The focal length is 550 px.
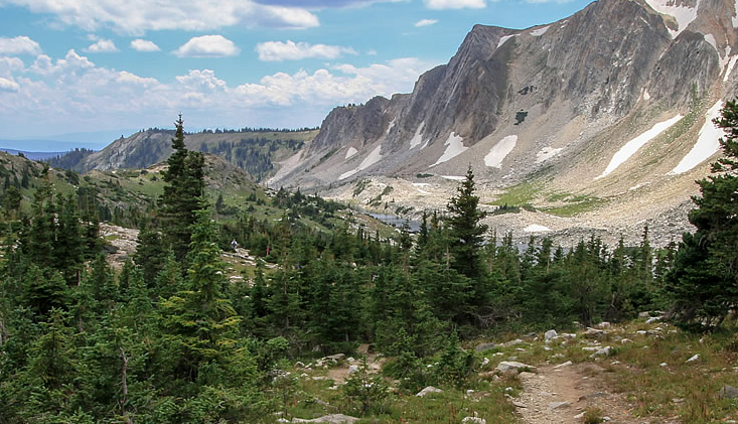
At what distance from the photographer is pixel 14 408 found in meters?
13.8

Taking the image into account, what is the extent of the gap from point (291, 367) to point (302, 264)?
11745 millimetres

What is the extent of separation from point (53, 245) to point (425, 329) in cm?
2545

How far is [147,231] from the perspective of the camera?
164 ft

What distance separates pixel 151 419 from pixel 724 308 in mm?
20792

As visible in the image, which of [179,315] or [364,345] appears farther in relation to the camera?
[364,345]

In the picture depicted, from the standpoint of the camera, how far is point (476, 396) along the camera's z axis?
19.2 m

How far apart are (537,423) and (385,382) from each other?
5.99m

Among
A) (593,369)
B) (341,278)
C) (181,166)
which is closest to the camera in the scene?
(593,369)

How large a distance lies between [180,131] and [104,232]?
153 ft

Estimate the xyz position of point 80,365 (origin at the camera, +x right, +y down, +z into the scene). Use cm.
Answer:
(-675, 362, 1339)

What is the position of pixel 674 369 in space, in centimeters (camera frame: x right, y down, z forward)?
(1100, 567, 1920)

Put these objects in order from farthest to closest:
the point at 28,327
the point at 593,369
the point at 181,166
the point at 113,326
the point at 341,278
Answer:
the point at 341,278, the point at 181,166, the point at 593,369, the point at 28,327, the point at 113,326

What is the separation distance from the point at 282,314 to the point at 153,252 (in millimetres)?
12040

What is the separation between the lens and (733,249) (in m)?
20.3

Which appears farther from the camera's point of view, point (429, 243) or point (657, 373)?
point (429, 243)

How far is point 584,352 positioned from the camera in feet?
80.6

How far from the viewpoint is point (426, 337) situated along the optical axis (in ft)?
83.8

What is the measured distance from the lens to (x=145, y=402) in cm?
1346

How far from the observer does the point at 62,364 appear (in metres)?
14.7

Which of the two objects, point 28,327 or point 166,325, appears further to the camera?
point 28,327

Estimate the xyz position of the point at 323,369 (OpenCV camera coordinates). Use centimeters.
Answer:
(-224, 801, 2814)

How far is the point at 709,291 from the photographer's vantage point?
831 inches
